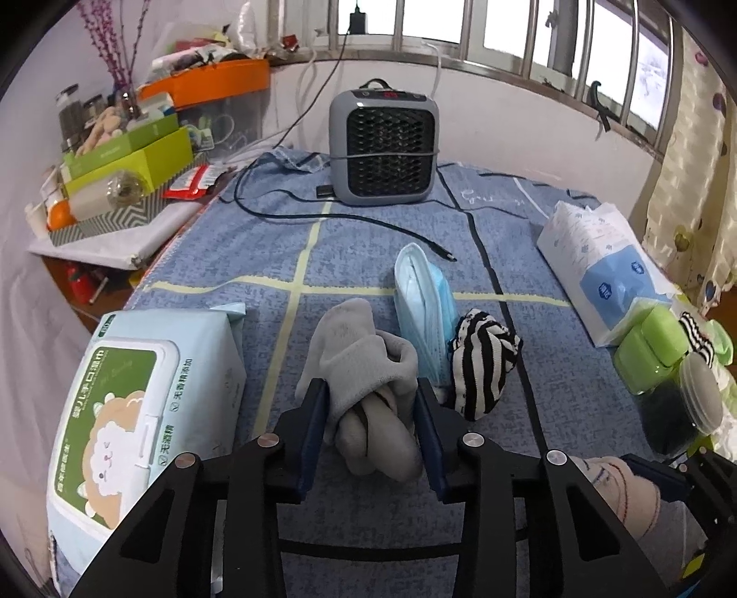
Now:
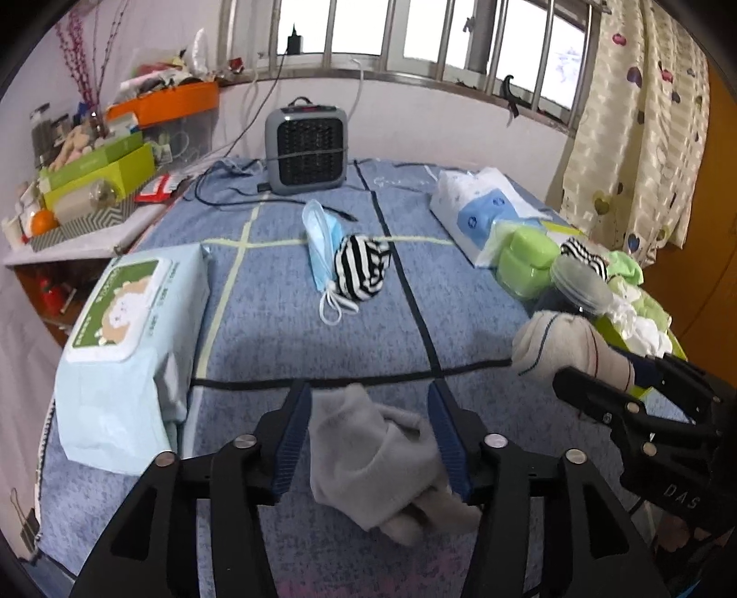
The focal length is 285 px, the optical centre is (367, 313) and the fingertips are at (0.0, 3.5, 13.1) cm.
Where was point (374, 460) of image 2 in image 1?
out of view
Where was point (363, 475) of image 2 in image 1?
out of view
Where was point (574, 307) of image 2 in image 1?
[689, 420]
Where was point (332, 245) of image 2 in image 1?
[442, 324]
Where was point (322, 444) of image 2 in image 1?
out of view
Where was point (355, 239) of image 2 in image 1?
[486, 332]
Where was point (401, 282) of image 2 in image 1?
[521, 379]
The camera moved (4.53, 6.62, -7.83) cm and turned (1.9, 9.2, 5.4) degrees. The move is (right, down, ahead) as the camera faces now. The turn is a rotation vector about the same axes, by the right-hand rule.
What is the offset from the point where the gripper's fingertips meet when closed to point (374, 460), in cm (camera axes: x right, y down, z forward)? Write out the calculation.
Match in image 1: out of view, so can't triangulate
Depth by eye ≈ 11.6 cm
Right of the camera ≈ 0.3 cm
Down from the camera ≈ 6.6 cm
From the fingertips = (right, down, depth) − fingertips = (0.3, 6.6, 11.6) − (0.0, 3.5, 13.1) = (0.3, 3.1, -1.5) cm
Would closing now pinch that exact spot? no
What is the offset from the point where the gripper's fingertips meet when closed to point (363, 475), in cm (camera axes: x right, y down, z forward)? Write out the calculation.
Match in image 1: out of view, so can't triangulate
Depth by eye ≈ 11.3 cm
Right of the camera ≈ -0.2 cm
Down from the camera ≈ 7.3 cm
From the fingertips = (right, down, depth) − fingertips = (-0.2, 7.3, 11.3) − (0.0, 3.5, 13.1) = (-0.2, 3.8, -1.8) cm
Would closing now pinch that exact spot? no
